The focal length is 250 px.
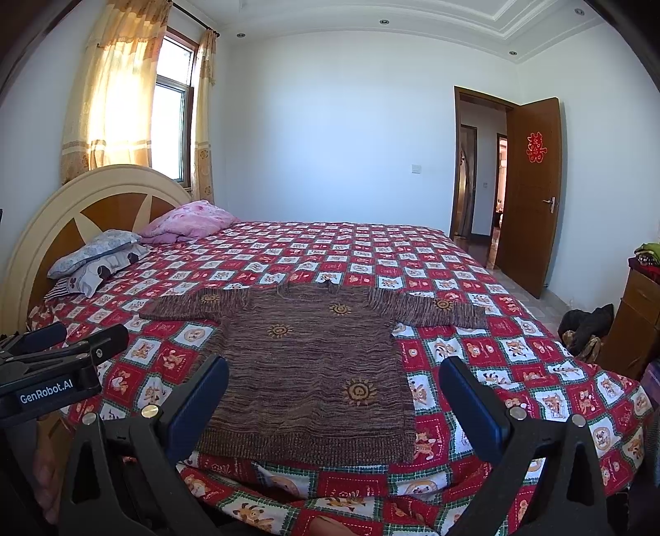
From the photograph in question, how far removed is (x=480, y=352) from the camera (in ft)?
1.433

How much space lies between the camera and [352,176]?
235.0 cm

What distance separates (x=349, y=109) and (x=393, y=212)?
45.92 inches

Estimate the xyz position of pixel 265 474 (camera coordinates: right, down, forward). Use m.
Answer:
(-0.088, 0.251, 0.255)

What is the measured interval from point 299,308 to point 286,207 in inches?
82.73

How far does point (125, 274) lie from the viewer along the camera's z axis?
0.826 meters

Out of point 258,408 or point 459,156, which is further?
point 459,156

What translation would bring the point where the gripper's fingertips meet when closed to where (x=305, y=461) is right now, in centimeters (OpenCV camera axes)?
(-3.7, 19.6, 14.2)

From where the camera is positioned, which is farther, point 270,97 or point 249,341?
point 270,97

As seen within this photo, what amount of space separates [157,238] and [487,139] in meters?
4.781

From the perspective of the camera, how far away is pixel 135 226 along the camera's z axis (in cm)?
122.9

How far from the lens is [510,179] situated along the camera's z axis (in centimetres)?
223.7

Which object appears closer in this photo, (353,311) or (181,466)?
(181,466)

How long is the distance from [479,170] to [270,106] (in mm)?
3456

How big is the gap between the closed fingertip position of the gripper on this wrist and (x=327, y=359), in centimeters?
32.8

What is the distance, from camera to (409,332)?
1.710ft

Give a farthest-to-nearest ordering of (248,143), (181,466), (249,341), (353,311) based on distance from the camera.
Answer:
(248,143) > (353,311) > (249,341) > (181,466)

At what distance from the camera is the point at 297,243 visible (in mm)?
1181

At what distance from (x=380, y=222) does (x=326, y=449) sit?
2.425m

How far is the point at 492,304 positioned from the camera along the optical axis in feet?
2.024

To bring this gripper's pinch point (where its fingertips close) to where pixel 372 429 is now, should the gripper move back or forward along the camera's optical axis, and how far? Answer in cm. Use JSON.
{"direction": "forward", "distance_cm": 18.3}

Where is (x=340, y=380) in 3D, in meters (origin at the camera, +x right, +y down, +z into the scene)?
(0.013, 0.159, 0.395)

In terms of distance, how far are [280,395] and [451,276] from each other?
0.690 metres

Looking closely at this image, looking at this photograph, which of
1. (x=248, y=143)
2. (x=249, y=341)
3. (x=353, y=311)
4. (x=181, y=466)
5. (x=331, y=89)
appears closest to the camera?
(x=181, y=466)

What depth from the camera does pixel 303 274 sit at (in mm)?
810

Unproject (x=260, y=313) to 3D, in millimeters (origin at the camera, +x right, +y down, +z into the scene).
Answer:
(-171, 71, 586)

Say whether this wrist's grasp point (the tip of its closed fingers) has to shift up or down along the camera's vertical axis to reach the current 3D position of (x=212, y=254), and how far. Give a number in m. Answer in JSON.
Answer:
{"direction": "up", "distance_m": 0.168}
